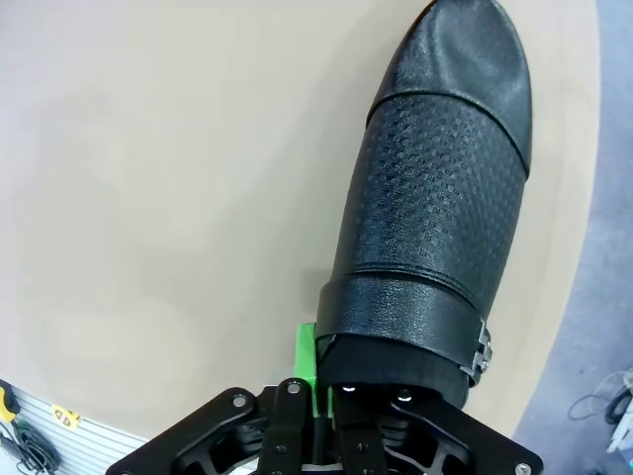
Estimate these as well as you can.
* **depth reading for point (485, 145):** 12.4 centimetres
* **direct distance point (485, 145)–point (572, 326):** 147.4 centimetres
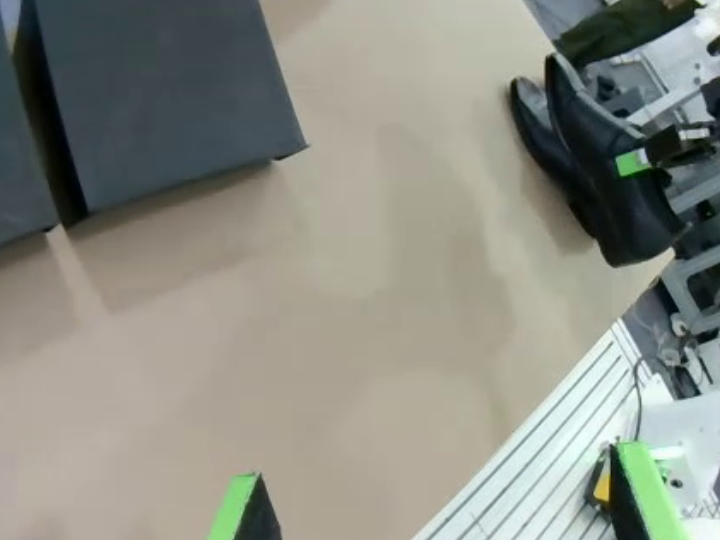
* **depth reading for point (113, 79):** 44.4 centimetres
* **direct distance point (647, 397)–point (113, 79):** 98.2 centimetres
